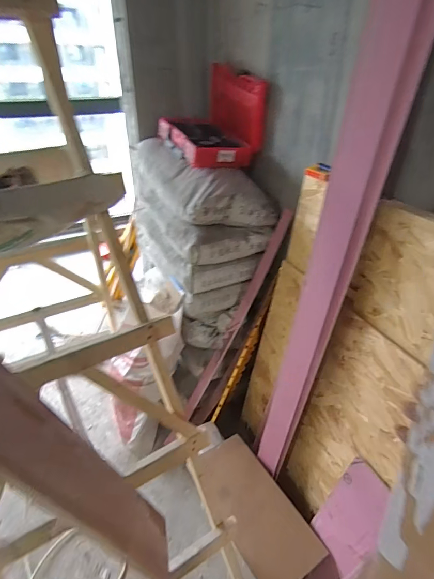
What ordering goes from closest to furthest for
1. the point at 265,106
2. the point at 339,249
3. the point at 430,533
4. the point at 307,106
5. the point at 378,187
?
the point at 430,533 < the point at 378,187 < the point at 339,249 < the point at 307,106 < the point at 265,106

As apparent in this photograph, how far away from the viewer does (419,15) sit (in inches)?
27.43

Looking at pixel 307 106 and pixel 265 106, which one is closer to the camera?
pixel 307 106

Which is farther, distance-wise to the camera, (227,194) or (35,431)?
(227,194)

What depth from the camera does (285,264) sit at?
1.283m

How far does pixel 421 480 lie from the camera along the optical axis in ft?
1.072

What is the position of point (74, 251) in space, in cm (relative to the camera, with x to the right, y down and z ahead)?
(-54.1, -14.4, 131.5)

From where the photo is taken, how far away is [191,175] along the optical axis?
135.1 cm

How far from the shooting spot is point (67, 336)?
90.94 inches

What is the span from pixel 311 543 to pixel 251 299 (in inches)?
33.00

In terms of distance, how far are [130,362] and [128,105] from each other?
1168 mm

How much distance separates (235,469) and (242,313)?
586mm

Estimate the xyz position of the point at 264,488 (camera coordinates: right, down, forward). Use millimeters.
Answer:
(163, 688, 1195)

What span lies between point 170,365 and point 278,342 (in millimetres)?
465

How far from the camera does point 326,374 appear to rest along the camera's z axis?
1109mm

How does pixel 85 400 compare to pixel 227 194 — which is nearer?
pixel 227 194

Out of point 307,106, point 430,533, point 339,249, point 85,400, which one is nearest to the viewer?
point 430,533

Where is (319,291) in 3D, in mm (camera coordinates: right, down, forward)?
(300, 7, 1011)

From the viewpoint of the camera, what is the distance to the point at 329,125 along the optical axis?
106.2 centimetres

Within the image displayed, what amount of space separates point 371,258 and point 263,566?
1.028m

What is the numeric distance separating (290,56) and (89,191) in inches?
35.18

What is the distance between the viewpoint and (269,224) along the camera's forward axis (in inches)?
52.52

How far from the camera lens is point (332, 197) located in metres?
0.928
